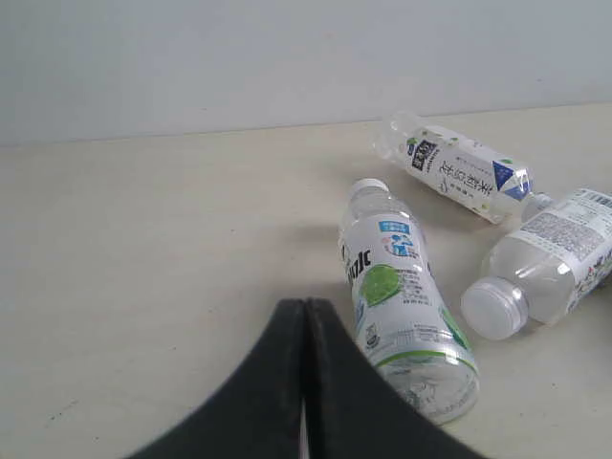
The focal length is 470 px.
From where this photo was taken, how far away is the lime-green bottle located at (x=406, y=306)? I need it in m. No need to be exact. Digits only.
0.28
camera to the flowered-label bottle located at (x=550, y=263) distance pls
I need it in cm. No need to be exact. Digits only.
33
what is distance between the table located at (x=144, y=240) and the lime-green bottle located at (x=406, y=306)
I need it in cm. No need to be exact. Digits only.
28
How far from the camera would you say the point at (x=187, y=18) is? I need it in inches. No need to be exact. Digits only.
24
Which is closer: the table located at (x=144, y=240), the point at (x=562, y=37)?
table located at (x=144, y=240)
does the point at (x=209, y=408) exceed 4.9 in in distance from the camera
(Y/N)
N
